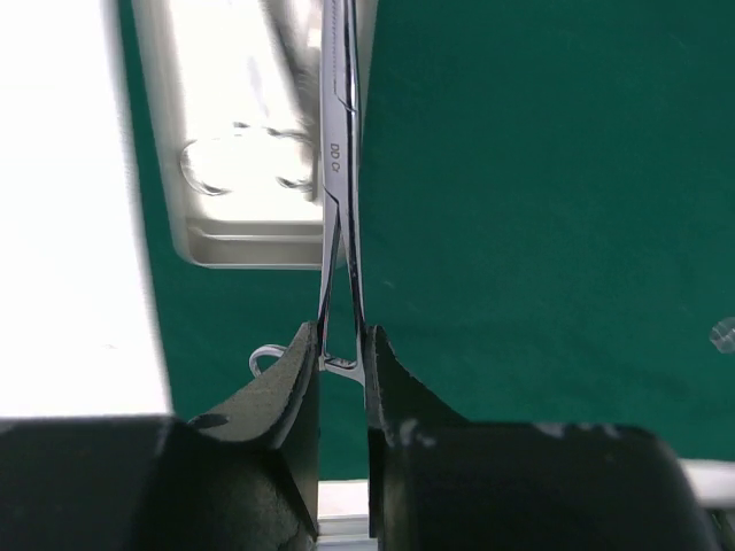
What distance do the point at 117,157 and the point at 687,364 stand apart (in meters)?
0.467

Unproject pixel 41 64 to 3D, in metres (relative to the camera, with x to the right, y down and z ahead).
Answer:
(-0.149, -0.099, 0.205)

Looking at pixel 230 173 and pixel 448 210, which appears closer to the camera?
pixel 230 173

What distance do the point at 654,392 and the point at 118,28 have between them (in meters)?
0.484

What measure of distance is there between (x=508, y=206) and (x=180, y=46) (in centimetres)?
19.9

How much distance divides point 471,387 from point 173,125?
289mm

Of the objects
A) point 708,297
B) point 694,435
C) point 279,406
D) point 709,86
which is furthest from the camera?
point 694,435

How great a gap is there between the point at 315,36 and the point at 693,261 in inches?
12.08

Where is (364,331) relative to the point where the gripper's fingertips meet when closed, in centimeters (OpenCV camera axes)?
(0.5, -0.2, -1.4)

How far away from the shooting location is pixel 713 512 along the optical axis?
0.578m

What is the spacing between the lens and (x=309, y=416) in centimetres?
7.6

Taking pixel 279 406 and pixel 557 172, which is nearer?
pixel 279 406

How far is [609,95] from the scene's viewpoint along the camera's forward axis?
0.248 m

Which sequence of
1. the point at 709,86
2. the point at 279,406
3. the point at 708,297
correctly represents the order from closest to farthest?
the point at 279,406 < the point at 709,86 < the point at 708,297

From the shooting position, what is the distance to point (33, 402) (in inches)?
12.78

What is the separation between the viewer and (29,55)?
0.666 ft

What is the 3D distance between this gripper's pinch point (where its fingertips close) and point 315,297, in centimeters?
15.3

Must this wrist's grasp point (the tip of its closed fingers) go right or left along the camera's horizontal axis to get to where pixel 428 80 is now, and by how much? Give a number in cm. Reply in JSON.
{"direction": "right", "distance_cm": 3.8}

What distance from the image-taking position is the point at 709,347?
0.387m

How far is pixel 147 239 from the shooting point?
0.259 meters

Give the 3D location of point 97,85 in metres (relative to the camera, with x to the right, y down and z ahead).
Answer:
(-0.128, -0.093, 0.213)

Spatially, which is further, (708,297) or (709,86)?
(708,297)

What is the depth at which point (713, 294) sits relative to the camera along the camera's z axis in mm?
352

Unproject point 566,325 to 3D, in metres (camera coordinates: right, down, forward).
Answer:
(0.156, 0.034, 0.347)

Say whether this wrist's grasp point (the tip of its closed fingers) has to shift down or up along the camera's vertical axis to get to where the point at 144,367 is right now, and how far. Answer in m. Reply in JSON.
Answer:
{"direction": "down", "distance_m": 0.045}

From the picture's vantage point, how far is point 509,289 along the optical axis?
319mm

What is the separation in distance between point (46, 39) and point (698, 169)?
36.7 centimetres
